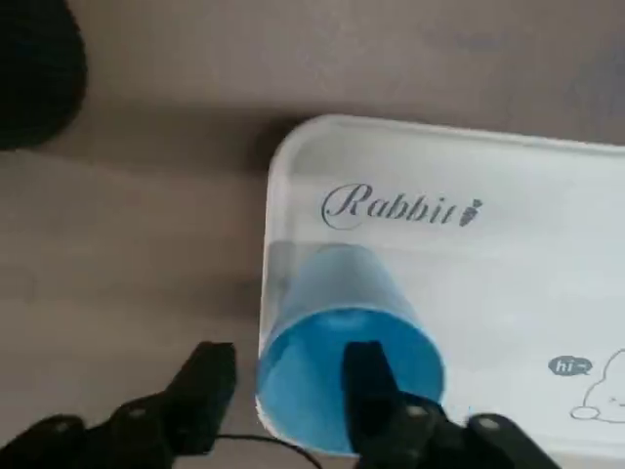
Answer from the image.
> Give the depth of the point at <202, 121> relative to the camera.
Roughly 19.5 centimetres from the viewpoint.
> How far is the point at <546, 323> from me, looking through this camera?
It's roughly 23.3 centimetres from the lens.
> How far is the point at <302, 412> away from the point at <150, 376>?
The distance is about 14.0 centimetres.
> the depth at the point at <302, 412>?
Looks like 16.7 centimetres.
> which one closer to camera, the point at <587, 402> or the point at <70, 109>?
Looks like the point at <70, 109>.
